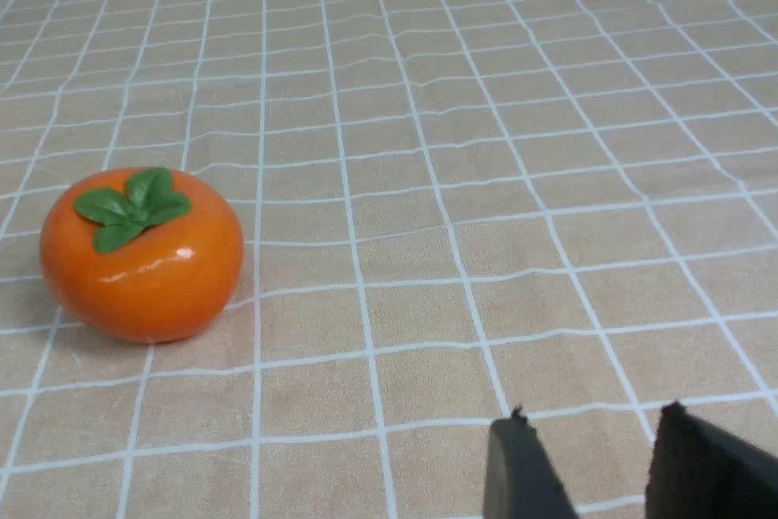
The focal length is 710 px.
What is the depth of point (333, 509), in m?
0.251
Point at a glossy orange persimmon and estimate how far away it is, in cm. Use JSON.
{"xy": [148, 290], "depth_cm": 28.4}
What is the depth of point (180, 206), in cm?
29.9
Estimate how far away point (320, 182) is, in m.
0.398
